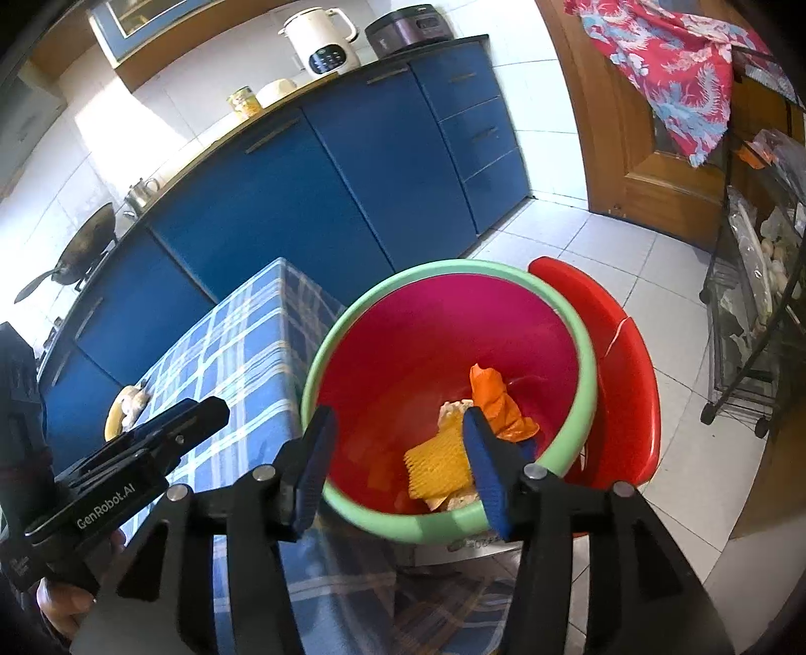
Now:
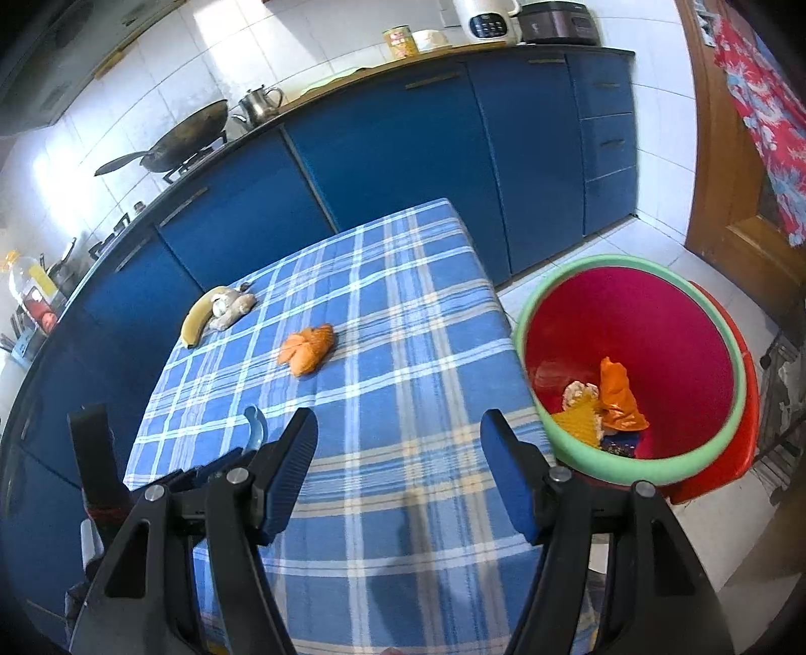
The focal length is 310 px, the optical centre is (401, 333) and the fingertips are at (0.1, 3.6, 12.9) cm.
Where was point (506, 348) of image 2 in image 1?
[280, 410]
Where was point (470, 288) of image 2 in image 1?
[267, 354]
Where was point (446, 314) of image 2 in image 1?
[246, 385]
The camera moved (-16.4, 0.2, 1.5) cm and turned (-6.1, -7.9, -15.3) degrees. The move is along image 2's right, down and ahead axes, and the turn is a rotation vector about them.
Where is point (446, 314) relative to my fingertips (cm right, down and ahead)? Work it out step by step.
Same point in image 1: (246, 385)
Lens distortion: too large to triangulate
Depth by eye ≈ 29.2 cm
Right of the camera = (x - centre x) · depth / focal length = (446 - 401) · 29.2 / 310 = 4.2 cm
Down from the camera = (y - centre y) · depth / focal length = (314 - 333) · 29.2 / 310 = -1.8 cm
Offset = (right, down, depth) - fingertips = (4.2, -1.8, 29.2) - (0.1, 3.6, 12.9) = (4.1, -5.4, 16.3) cm
Is that point where the fingertips would close? no
